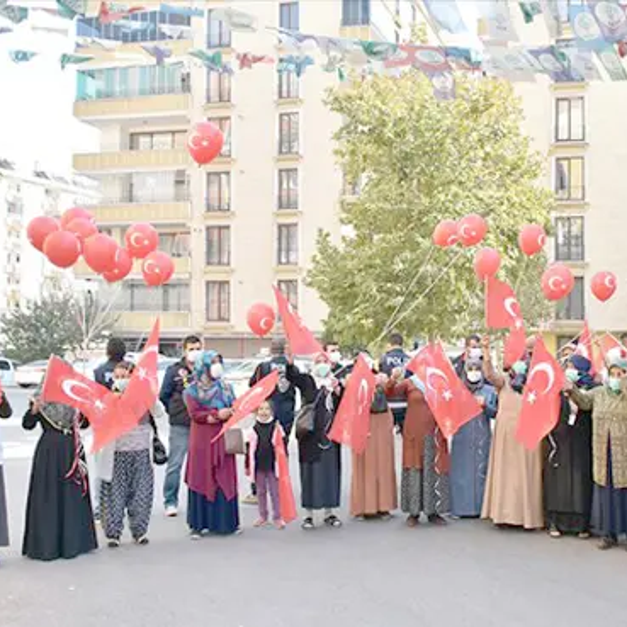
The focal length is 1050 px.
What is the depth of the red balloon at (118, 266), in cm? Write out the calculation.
Edges: (128, 250), (108, 282)
Actual size ≈ 34.6 cm
Size in pixels = √((128 - 108)² + (282 - 250)²) = 38 px
Depth = focal length · actual size / size in pixels = 1050 · 34.6 / 38 = 956.1 cm
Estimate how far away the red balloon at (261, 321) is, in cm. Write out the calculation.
Edges: (261, 302), (261, 337)
Actual size ≈ 33.9 cm
Size in pixels = 337 - 302 = 35 px
Depth = focal length · actual size / size in pixels = 1050 · 33.9 / 35 = 1017.0 cm
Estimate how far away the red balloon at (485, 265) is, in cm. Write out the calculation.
Edges: (485, 247), (485, 279)
Actual size ≈ 35.2 cm
Size in pixels = 279 - 247 = 32 px
Depth = focal length · actual size / size in pixels = 1050 · 35.2 / 32 = 1155.0 cm
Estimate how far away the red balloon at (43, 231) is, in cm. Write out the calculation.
Edges: (54, 217), (31, 246)
Actual size ≈ 32.3 cm
Size in pixels = √((54 - 31)² + (246 - 217)²) = 37 px
Depth = focal length · actual size / size in pixels = 1050 · 32.3 / 37 = 916.6 cm
